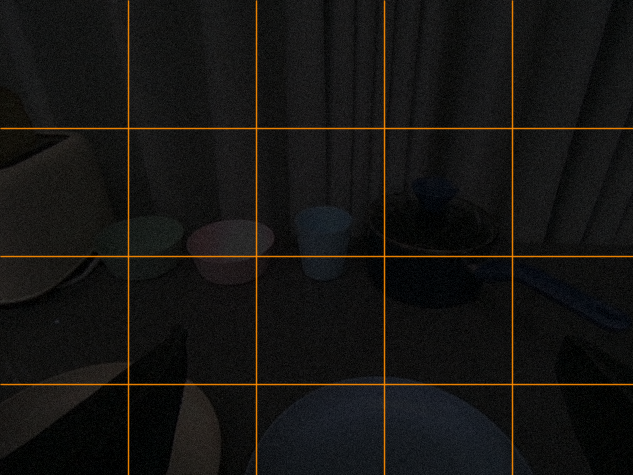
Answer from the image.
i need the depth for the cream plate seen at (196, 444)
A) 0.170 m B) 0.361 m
B

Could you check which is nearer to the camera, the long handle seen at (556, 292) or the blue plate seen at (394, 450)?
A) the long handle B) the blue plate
B

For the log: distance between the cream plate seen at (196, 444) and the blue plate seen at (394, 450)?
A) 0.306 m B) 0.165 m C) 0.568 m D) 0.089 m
B

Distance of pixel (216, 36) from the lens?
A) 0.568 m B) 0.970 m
A

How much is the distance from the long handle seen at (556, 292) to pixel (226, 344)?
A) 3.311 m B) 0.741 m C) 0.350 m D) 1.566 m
C

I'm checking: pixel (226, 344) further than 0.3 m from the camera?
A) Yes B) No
A

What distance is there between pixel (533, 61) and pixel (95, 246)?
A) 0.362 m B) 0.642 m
B

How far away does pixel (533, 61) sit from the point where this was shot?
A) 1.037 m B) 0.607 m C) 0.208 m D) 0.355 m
B

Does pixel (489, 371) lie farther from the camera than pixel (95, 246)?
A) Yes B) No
B

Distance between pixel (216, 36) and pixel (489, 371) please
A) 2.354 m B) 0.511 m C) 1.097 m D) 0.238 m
B

